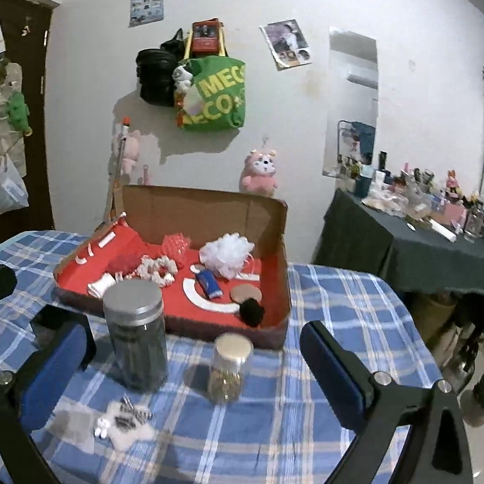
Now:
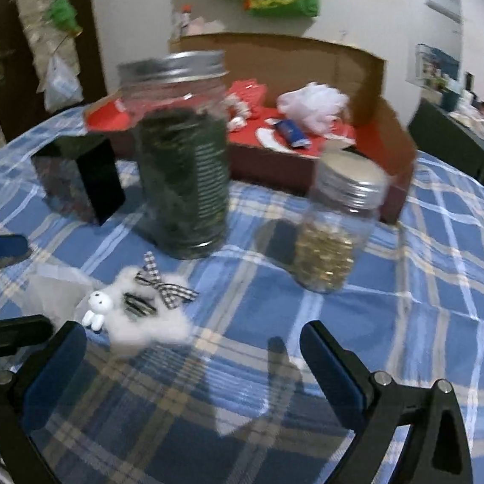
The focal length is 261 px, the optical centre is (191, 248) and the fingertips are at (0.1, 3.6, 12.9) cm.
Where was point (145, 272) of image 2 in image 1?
[124, 405]
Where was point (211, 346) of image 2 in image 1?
[167, 439]
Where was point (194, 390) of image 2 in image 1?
[162, 461]
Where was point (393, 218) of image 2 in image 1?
[279, 347]
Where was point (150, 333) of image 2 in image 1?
[134, 437]
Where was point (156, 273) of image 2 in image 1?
[131, 405]
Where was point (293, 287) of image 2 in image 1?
[208, 405]
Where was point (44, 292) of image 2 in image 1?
[68, 419]
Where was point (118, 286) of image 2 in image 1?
[110, 413]
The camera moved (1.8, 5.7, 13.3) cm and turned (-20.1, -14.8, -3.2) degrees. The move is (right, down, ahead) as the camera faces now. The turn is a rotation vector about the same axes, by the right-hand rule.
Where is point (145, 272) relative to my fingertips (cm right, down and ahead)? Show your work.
In image 1: (124, 405)
Lens distortion: too large to triangulate
Depth ≈ 15.6 cm
Right of the camera = (x - centre x) · depth / focal length = (145 - 191) · 15.6 / 261 = -2.7 cm
Down from the camera = (y - centre y) · depth / focal length = (272 - 248) · 15.6 / 261 = 1.4 cm
Offset = (right, down, depth) - fingertips = (-2.7, 1.4, 15.6) - (0.1, 3.6, 12.9) = (-2.8, -2.2, 2.7) cm
Between the fingers? no
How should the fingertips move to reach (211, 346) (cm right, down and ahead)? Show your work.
In image 1: (167, 439)
Lens distortion: too large to triangulate
Depth ≈ 13.4 cm
Right of the camera ≈ 1.1 cm
Down from the camera ≈ 5.3 cm
Offset = (right, down, depth) - fingertips = (1.1, 5.3, 13.4) - (0.1, 3.6, 12.9) = (1.0, 1.7, 0.5) cm
Between the fingers? maybe
